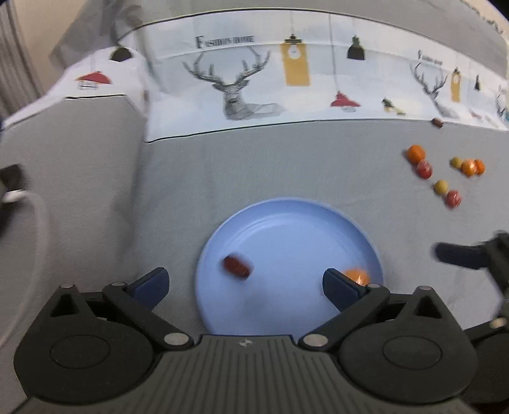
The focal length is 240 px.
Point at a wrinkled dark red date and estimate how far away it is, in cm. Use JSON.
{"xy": [232, 263], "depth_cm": 24.5}
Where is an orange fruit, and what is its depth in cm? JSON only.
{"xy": [416, 153], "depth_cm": 34.3}
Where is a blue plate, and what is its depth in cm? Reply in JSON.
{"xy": [290, 240], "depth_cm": 27.1}
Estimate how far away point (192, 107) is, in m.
0.46
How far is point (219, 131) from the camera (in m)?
0.42
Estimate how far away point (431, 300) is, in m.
0.07
